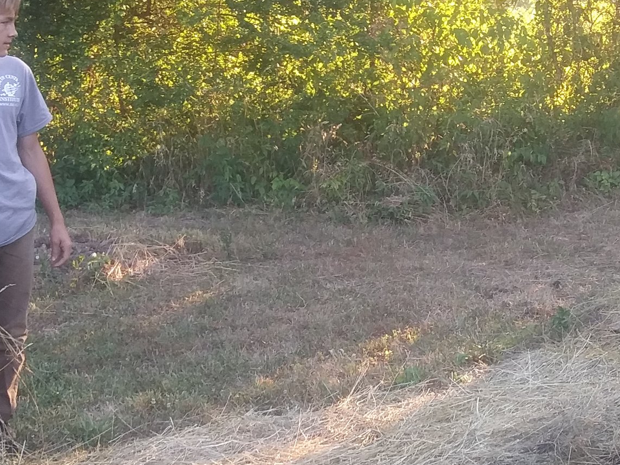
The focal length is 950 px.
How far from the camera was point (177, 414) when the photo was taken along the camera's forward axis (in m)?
4.55

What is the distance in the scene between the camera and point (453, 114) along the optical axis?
8.66 meters

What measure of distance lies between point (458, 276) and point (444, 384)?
76.6 inches

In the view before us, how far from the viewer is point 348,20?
884 cm

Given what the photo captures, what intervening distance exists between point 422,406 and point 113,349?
1924 millimetres

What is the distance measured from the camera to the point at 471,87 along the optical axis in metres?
8.89

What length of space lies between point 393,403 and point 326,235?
3.26m

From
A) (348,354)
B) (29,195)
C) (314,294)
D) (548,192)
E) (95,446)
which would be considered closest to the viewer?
(29,195)

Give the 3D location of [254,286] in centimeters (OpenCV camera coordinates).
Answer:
(-37, 37, 647)

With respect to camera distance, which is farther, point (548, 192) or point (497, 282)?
point (548, 192)

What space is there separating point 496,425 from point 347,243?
3555mm

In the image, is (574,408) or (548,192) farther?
(548,192)

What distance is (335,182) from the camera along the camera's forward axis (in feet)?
27.2

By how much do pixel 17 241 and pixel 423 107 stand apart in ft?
18.7

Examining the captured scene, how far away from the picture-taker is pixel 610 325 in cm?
523

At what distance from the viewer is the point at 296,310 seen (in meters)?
6.02

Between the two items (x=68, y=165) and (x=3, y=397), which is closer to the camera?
(x=3, y=397)

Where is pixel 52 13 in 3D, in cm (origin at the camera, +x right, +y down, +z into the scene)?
(-234, -199, 878)

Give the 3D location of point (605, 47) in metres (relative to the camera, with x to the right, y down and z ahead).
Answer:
(2.97, -1.85, 9.50)

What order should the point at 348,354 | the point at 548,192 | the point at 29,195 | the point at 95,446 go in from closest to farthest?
the point at 29,195 < the point at 95,446 < the point at 348,354 < the point at 548,192

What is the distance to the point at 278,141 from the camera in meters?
8.88

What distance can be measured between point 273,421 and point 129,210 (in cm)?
463

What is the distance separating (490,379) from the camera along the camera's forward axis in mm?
4706
